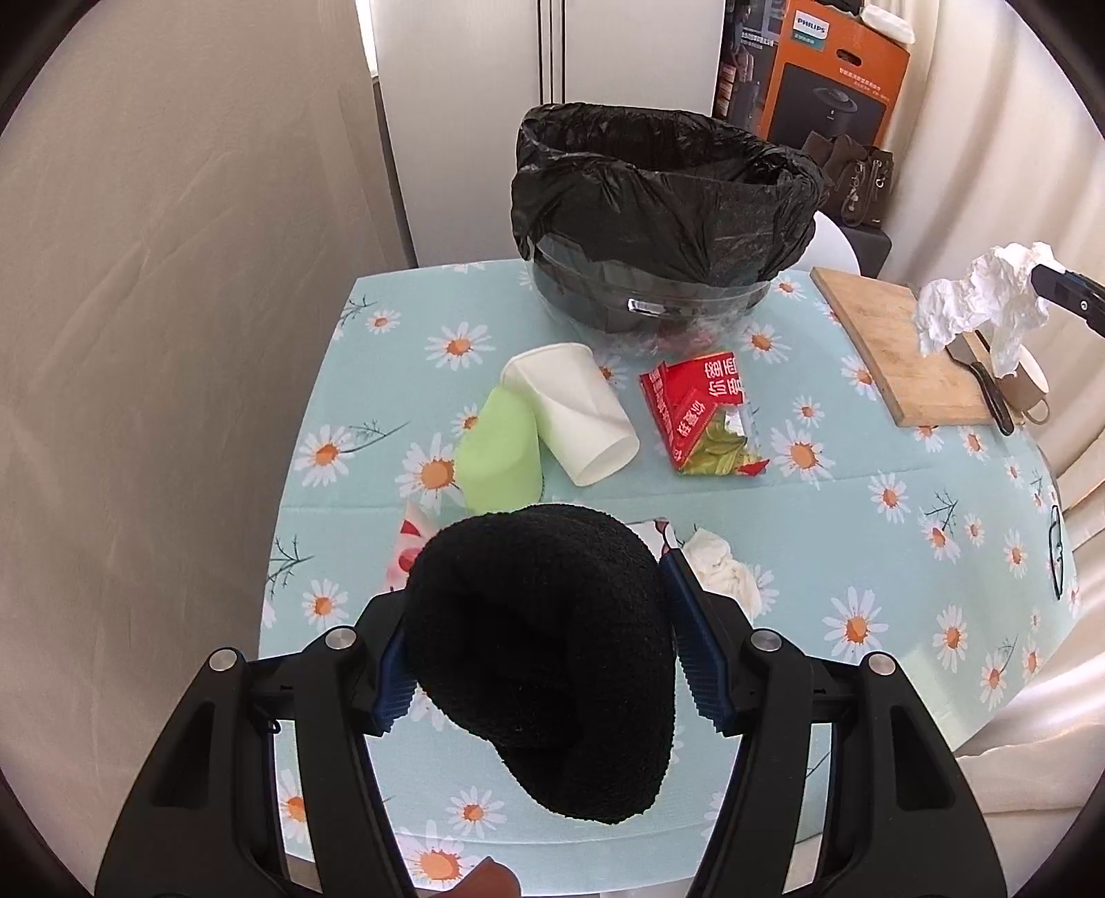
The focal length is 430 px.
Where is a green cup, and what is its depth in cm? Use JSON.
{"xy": [499, 453], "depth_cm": 23.2}
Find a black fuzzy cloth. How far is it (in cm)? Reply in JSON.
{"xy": [546, 657], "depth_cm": 7.3}
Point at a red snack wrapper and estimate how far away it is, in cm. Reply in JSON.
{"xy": [705, 415], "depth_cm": 32.7}
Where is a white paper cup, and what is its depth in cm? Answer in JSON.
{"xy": [577, 415], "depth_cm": 27.6}
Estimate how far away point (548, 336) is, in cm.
39.5
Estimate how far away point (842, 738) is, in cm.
5.2
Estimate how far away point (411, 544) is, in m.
0.224
